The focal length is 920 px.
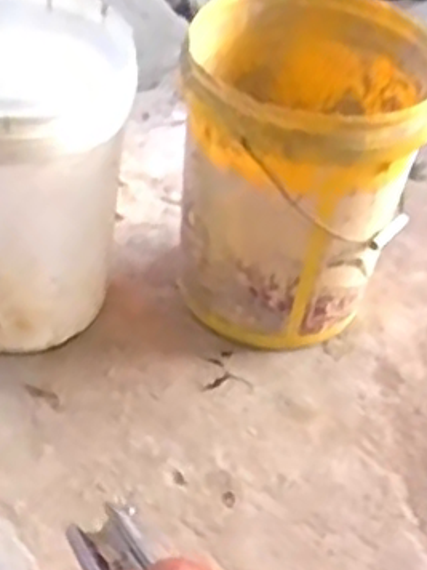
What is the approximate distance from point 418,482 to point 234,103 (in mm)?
508

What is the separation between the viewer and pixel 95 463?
110.8 cm

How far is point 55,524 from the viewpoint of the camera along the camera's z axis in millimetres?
995

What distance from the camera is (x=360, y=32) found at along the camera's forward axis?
47.33 inches

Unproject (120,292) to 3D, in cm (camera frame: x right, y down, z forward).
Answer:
(-13.0, 1.0, 128.8)

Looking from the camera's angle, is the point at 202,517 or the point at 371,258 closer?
the point at 202,517

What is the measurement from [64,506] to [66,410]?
16.6cm

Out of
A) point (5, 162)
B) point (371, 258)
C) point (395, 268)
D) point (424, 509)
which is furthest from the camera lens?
point (395, 268)

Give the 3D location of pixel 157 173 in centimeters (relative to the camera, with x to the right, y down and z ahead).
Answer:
(-9.4, -18.2, 155.2)

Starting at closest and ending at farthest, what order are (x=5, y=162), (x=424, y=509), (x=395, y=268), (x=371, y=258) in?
1. (x=5, y=162)
2. (x=424, y=509)
3. (x=371, y=258)
4. (x=395, y=268)

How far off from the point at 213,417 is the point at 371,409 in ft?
0.69

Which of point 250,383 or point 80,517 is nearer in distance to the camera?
point 80,517

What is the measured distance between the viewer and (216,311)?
127.7 cm

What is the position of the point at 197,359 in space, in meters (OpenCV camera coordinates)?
(-0.022, 0.104, 1.283)

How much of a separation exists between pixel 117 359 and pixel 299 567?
389 millimetres

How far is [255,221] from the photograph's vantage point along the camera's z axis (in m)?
1.13

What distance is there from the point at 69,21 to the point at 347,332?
1.854ft

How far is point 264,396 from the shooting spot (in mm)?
1221

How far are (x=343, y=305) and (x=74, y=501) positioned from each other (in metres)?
0.47

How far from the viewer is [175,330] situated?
1.30 meters

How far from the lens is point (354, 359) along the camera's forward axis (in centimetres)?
129.8

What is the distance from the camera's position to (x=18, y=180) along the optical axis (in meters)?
1.02

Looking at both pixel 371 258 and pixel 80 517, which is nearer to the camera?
pixel 80 517
